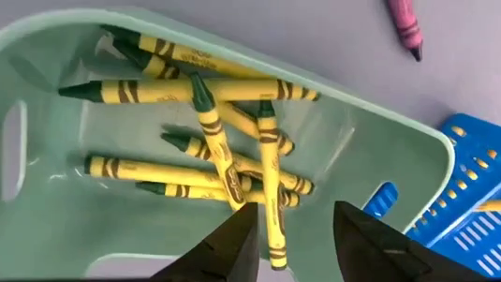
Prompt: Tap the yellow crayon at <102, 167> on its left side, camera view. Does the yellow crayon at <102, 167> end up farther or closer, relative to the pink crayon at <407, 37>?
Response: closer

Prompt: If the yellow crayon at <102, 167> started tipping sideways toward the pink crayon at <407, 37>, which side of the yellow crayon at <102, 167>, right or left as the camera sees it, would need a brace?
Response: right

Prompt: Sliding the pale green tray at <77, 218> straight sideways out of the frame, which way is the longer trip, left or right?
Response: right

